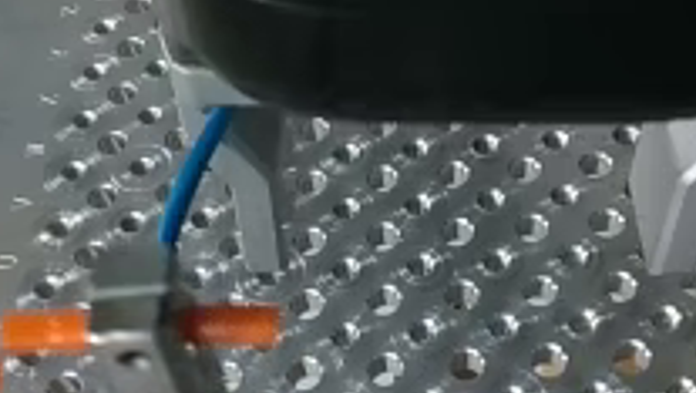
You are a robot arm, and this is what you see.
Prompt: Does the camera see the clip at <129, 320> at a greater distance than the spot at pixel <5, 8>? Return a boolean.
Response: False

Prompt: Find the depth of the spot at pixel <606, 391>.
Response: It's about 9.5 inches away.

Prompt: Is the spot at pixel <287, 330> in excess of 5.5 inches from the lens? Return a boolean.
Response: True

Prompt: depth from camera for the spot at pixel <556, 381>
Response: 9.6 inches.

